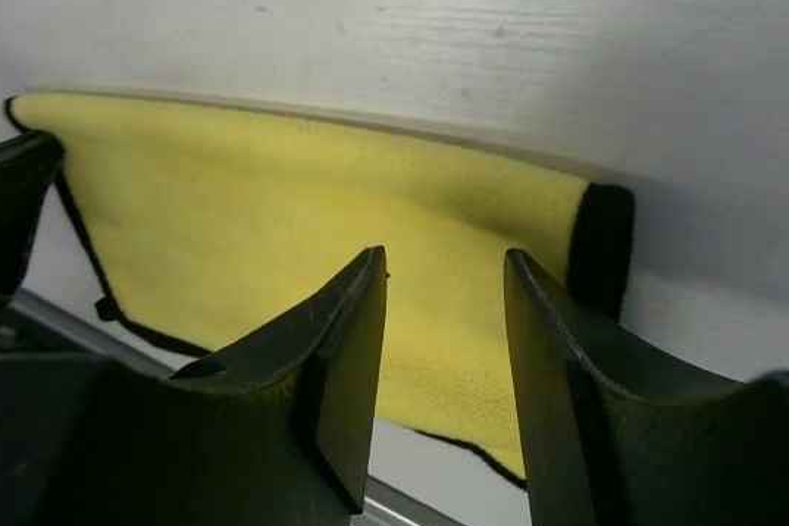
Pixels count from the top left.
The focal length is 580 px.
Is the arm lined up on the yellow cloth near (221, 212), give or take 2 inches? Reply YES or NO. NO
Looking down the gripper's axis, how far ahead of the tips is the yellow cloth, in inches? 2.5
